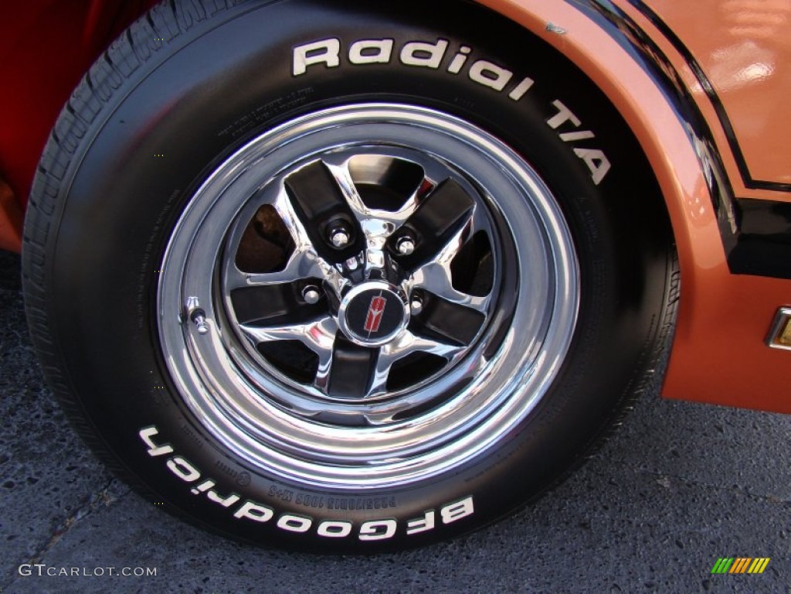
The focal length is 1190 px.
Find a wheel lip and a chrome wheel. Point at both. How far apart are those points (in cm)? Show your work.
Wheel lip: at (455, 438), depth: about 120.5 cm
Chrome wheel: at (367, 297), depth: about 114.4 cm
Offset in the image plane: about 16.8 cm
Depth offset = 120.5 - 114.4 = 6.1 cm
Straight-line distance = sqrt(offset in the image plane^2 + depth offset^2) = sqrt(16.8^2 + 6.1^2) = 17.9 cm
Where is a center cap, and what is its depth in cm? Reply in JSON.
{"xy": [372, 314], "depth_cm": 115.1}
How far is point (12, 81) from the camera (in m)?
1.13
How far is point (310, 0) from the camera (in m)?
0.99
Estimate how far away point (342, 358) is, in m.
1.21
